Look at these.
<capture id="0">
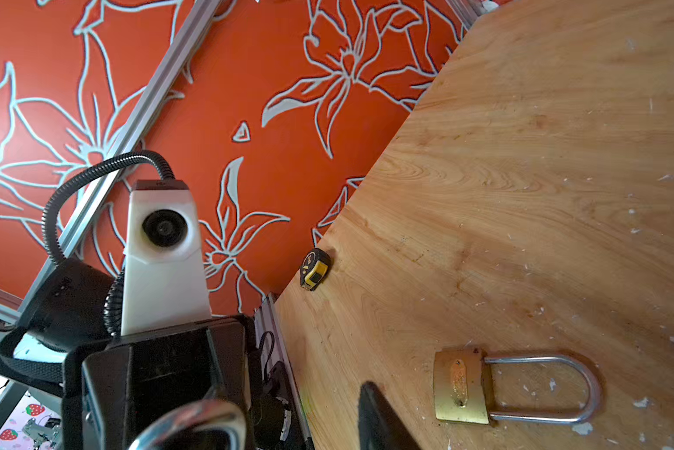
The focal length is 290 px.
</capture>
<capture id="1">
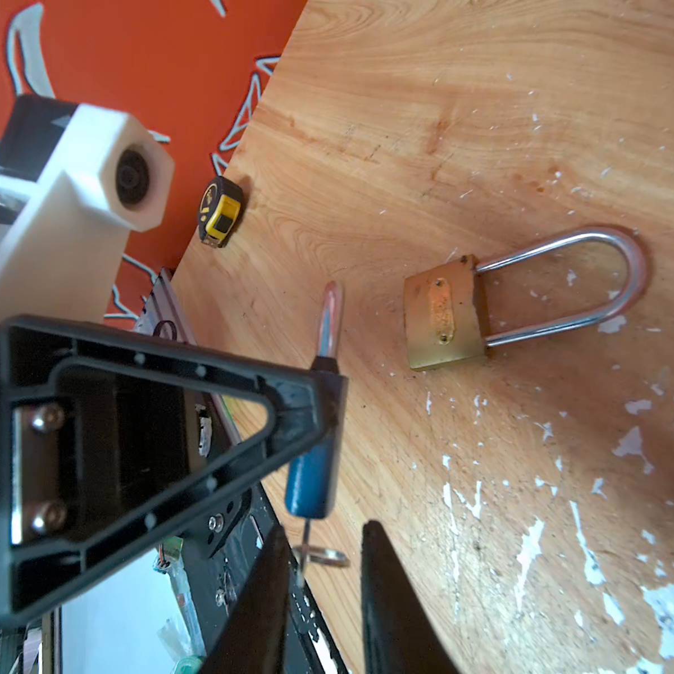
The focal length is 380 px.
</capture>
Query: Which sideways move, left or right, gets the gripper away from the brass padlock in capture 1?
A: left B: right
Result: A: left
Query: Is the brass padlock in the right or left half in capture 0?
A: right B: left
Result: A: right
